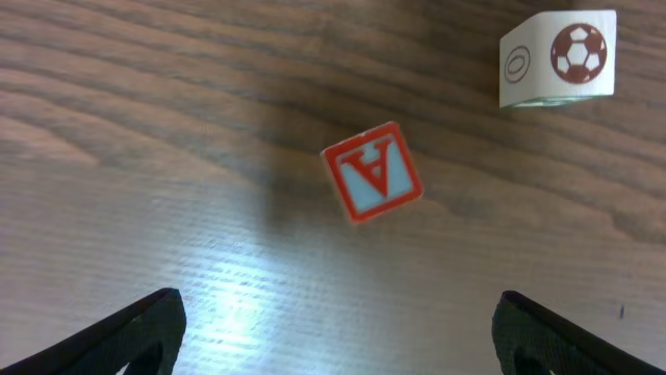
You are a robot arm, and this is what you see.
Input: tool tip to the block at <558, 48>, distance please
In cm, please. Just the number.
Output: 12.1
